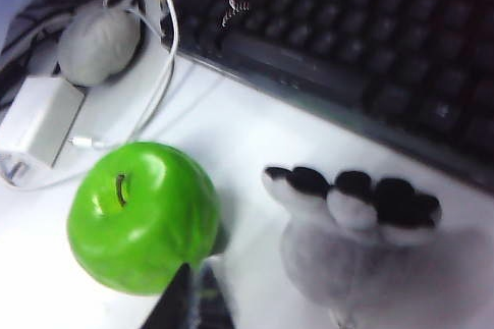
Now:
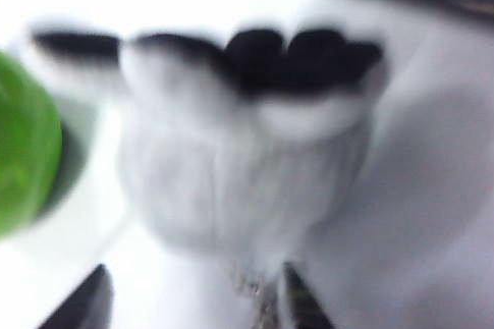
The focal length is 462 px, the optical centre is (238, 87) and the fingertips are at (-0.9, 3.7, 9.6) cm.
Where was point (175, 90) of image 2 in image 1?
[357, 216]
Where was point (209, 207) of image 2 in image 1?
[350, 275]
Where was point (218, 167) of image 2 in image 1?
[357, 254]
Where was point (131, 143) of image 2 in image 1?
[308, 235]
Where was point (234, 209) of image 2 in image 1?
[364, 278]
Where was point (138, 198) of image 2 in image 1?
[305, 265]
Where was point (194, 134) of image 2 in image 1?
[351, 236]
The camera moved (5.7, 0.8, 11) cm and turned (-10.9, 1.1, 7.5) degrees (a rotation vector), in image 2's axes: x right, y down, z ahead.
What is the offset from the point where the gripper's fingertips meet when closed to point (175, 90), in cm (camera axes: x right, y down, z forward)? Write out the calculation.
Match in image 1: (357, 216)
Lens distortion: small
With the camera's turn undone = (357, 216) rotated by (10.9, -1.1, -7.5) degrees = (354, 110)
Disparity in x = 354 − 175 = 179 px
Pixels from centre = 354 − 238 = 116 px
Depth = (focal length × move right − pixels from centre × move ahead) / disparity = (462 × 5.7 − 116 × 11) / 179 = (2633.4 − 1276) / 179 = 1357.4 / 179 = 7.6 cm
Right of the camera = (x − centre x) × depth / focal length = (175 − 238) × 7.6 / 462 = -1.0 cm
Down from the camera = (y − centre y) × depth / focal length = (90 − 87) × 7.6 / 462 = 0.0 cm
Offset = (right, down, depth) − fingertips = (-1.0, 0.0, 7.6) − (-0.9, 3.7, 9.6) = (-0.1, -3.7, -2.0) cm
Between the fingers? no
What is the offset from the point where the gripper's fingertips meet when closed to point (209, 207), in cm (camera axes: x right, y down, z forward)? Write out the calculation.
Match in image 1: (350, 275)
Lens distortion: small
With the camera's turn undone = (350, 275) rotated by (10.9, -1.1, -7.5) degrees = (352, 164)
Disparity in x = 352 − 209 = 143 px
Pixels from centre = 352 − 238 = 114 px
Depth = (focal length × move right − pixels from centre × move ahead) / disparity = (462 × 5.7 − 114 × 11) / 143 = (2633.4 − 1254) / 143 = 1379.4 / 143 = 9.6 cm
Right of the camera = (x − centre x) × depth / focal length = (209 − 238) × 9.6 / 462 = -0.6 cm
Down from the camera = (y − centre y) × depth / focal length = (207 − 87) × 9.6 / 462 = 2.5 cm
Offset = (right, down, depth) − fingertips = (-0.6, 2.5, 9.6) − (-0.9, 3.7, 9.6) = (0.3, -1.2, 0.0) cm
Between the fingers? maybe
